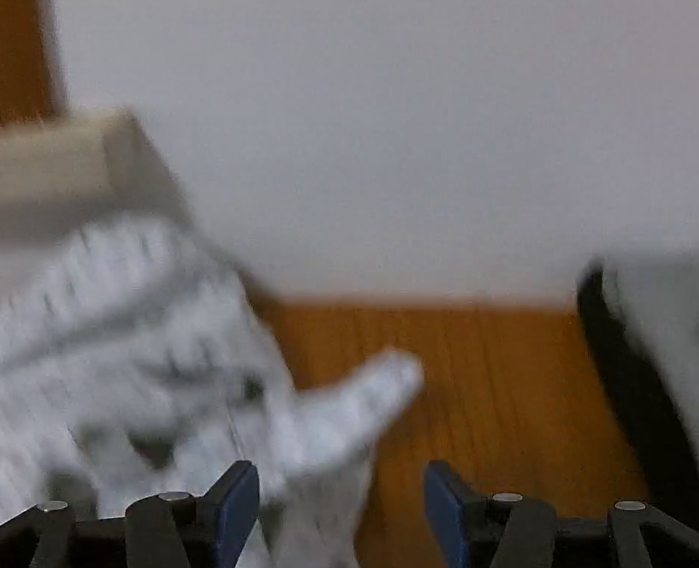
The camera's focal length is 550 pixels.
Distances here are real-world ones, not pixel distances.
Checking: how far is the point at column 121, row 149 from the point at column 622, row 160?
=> Straight line: 234mm.
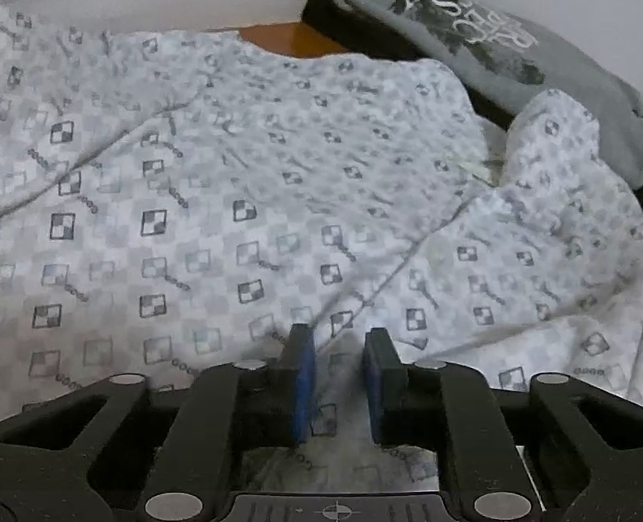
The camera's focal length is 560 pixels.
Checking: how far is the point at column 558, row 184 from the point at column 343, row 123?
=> Straight line: 140mm.
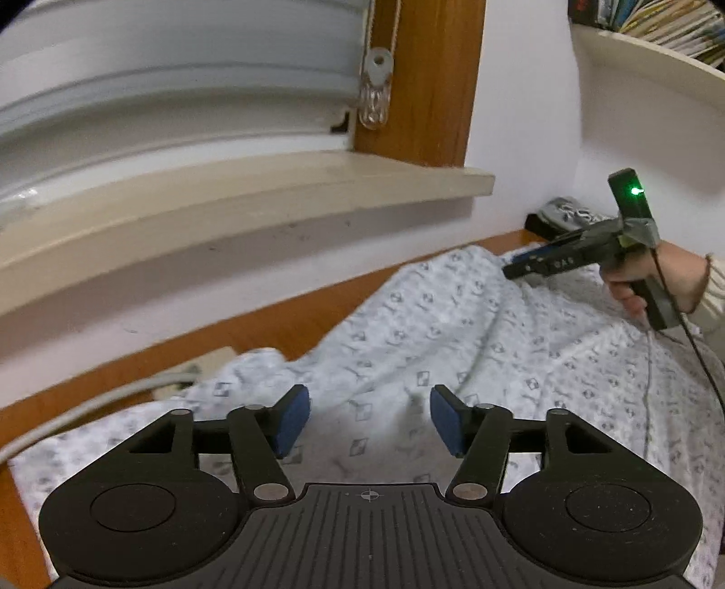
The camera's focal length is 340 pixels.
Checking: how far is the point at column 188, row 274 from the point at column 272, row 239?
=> Straight line: 71mm.
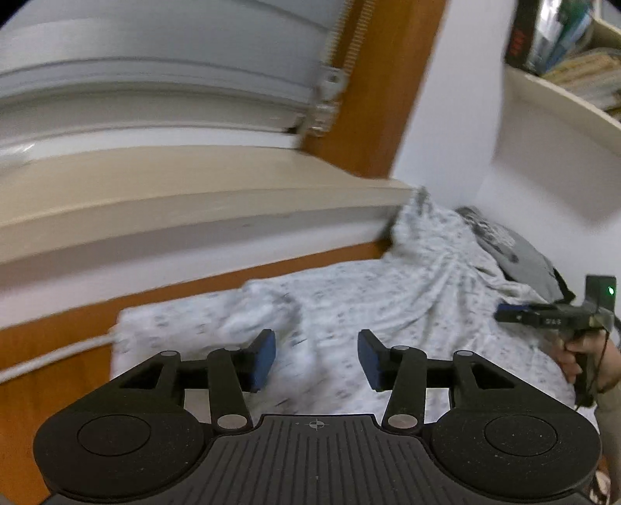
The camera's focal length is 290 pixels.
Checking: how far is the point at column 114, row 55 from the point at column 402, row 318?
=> Straight line: 384mm.
